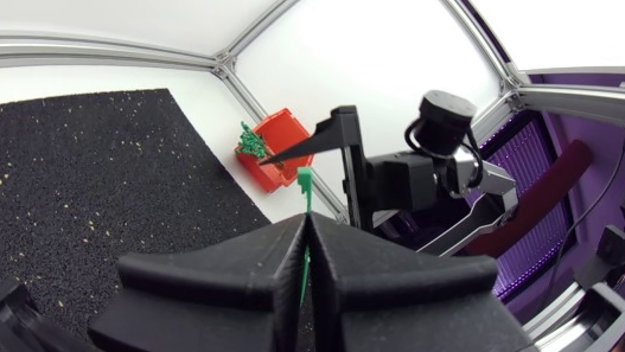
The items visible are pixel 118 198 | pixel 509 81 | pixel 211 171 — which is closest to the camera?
pixel 118 198

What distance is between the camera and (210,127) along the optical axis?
590 millimetres

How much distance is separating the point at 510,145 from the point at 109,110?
3.09m

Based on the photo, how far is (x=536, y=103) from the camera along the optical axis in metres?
0.59

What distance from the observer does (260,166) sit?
0.57 metres

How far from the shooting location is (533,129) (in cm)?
215.3

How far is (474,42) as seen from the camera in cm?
69.2

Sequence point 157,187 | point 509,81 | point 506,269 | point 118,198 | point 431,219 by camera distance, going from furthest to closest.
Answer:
point 506,269
point 431,219
point 509,81
point 157,187
point 118,198

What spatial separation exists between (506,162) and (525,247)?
118.8cm

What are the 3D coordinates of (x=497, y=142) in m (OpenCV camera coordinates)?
(1.846, -0.277, 2.211)

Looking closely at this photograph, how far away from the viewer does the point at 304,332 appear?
396mm

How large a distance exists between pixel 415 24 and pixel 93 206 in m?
0.92

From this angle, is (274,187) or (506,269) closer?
(274,187)

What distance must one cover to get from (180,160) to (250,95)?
1.589 feet

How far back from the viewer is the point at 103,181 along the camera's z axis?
260mm

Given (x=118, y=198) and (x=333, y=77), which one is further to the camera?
(x=333, y=77)

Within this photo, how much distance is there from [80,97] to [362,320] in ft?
1.44

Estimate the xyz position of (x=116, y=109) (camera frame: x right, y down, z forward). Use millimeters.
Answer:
(-311, -97, 335)

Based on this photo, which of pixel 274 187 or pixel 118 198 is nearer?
pixel 118 198

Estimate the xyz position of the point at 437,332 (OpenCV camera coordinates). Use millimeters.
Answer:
(19, 24, 33)

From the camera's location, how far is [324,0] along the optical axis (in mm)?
727

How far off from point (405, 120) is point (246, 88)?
53.6cm

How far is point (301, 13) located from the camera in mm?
752
